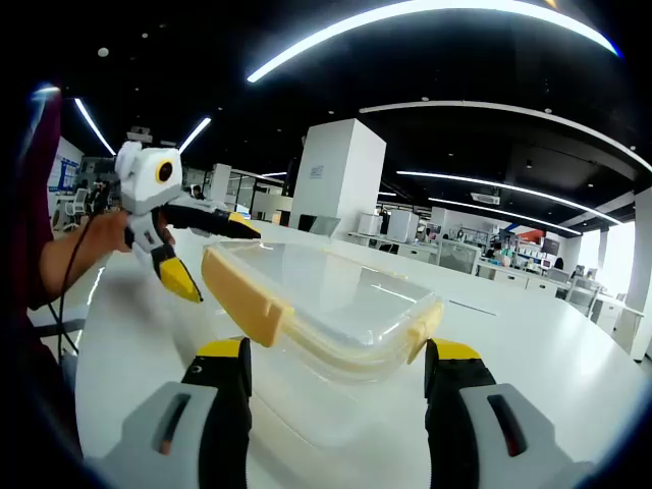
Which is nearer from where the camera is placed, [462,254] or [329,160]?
[462,254]

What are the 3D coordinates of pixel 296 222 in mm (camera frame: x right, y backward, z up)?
(-742, -3789, 455)

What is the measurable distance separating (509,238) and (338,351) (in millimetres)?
6408

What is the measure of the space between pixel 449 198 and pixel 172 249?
6451 millimetres

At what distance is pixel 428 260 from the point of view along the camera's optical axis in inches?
92.23

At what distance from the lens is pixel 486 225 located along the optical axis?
17.252 feet

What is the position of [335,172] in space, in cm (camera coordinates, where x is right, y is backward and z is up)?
(-4.6, -331.4, 120.8)

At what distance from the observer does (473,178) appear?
14.110ft

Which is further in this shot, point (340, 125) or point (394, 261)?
point (340, 125)

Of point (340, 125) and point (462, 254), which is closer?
point (462, 254)

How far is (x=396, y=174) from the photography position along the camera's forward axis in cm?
513.9

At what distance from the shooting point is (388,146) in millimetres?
4102

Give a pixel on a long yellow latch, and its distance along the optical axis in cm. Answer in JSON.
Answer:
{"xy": [242, 295], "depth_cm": 11.6}

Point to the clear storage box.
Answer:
(326, 301)

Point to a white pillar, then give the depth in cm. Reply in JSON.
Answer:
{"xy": [336, 173], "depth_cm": 330.3}

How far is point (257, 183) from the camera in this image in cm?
553.4

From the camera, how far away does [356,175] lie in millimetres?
3389

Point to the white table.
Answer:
[530, 346]

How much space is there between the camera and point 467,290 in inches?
22.36

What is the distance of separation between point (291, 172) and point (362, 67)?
101.99 inches

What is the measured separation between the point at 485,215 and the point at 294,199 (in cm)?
531.1

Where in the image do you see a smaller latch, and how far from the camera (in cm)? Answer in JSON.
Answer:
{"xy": [422, 332], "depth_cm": 10.5}
